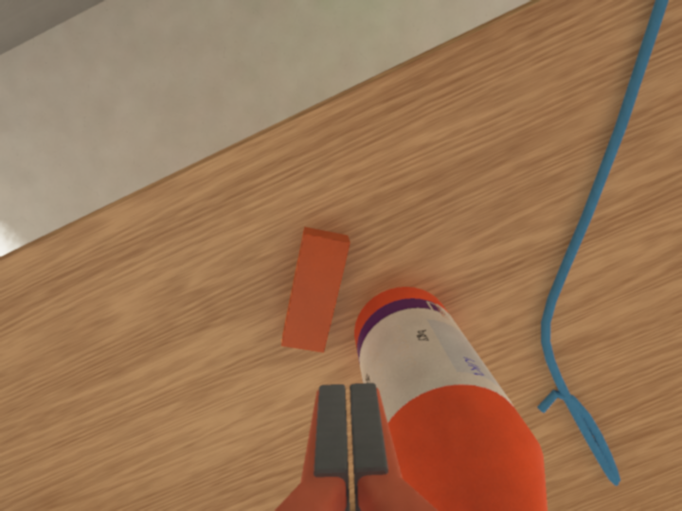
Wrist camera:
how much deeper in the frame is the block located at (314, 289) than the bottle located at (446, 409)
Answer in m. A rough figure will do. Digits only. 0.07
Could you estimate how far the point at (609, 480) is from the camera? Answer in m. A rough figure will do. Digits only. 0.28
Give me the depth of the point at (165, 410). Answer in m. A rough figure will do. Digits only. 0.24
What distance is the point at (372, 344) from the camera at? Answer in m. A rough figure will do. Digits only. 0.19
